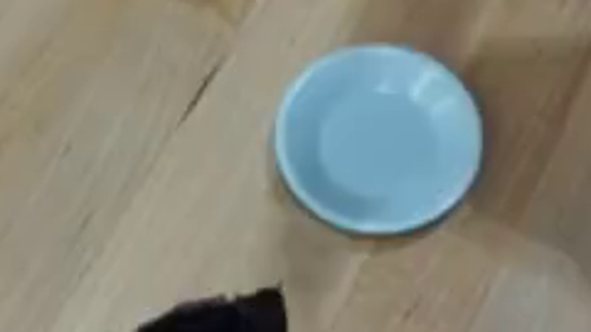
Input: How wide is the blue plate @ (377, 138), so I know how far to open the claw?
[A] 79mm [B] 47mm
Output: A
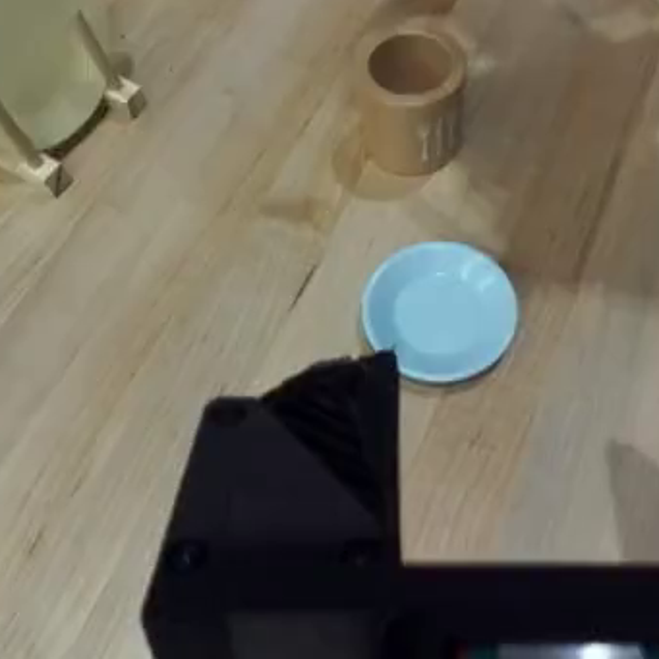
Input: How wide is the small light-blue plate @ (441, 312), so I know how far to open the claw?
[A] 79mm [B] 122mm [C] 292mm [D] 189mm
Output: A
